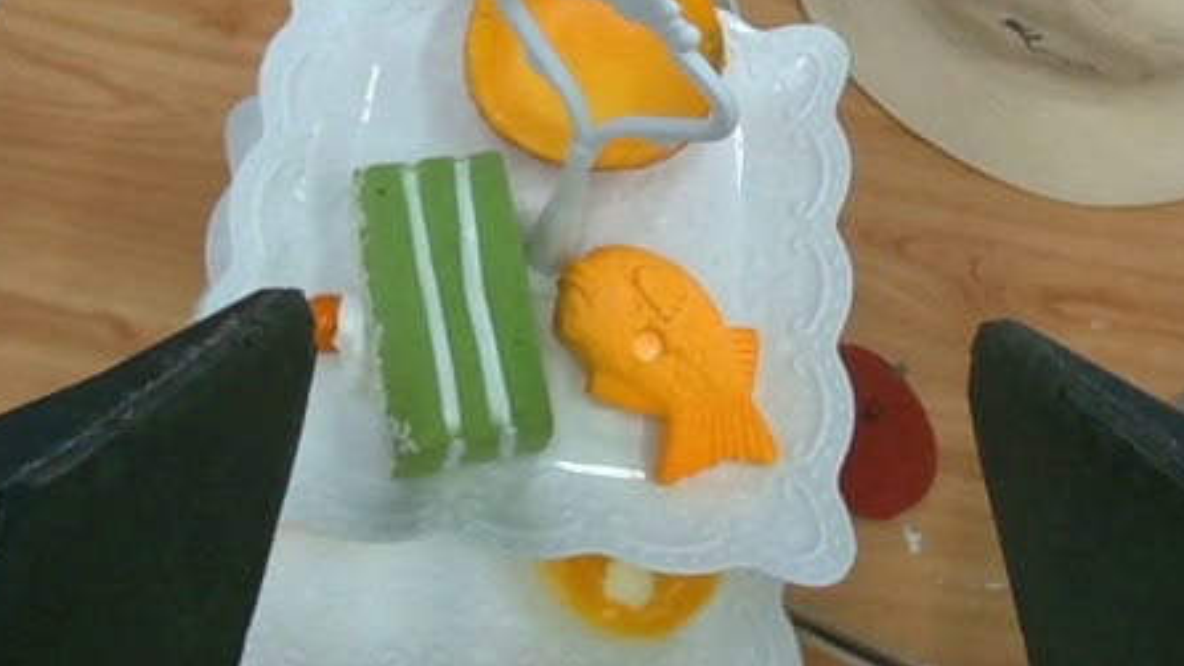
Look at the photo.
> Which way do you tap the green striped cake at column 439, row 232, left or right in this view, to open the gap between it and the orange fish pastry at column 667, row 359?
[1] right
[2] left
2
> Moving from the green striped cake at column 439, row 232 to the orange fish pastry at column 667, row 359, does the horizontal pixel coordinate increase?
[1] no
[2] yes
2
